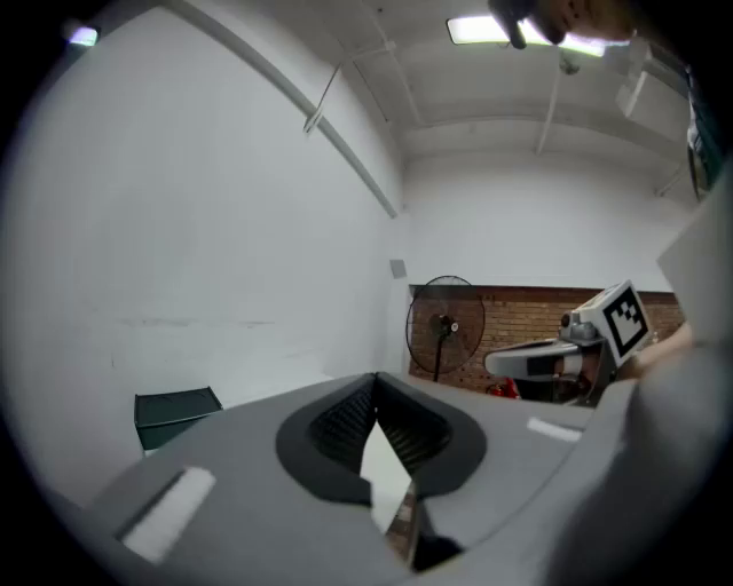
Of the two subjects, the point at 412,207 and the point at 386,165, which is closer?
the point at 386,165

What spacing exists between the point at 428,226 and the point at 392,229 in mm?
389

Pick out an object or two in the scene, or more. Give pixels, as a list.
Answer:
- box [173, 413]

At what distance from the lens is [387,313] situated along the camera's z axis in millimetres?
1715

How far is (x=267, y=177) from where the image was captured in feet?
1.803

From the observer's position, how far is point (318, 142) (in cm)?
75.9

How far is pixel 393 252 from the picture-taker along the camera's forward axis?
179.1 centimetres

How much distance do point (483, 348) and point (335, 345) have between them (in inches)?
57.12

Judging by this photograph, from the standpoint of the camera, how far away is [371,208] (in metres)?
1.344

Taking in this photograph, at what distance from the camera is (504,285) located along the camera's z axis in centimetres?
133.3

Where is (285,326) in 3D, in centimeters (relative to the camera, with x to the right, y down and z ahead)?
(-35.0, 14.6, 68.1)

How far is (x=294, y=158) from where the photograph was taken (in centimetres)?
64.6

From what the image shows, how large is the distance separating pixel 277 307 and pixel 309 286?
0.196 m

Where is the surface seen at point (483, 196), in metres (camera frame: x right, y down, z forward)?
(1.193, -0.998, 1.461)

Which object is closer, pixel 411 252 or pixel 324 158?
pixel 324 158

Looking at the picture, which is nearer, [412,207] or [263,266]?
[263,266]

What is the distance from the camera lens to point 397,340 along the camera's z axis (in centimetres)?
171.2

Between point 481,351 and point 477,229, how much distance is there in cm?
121.2
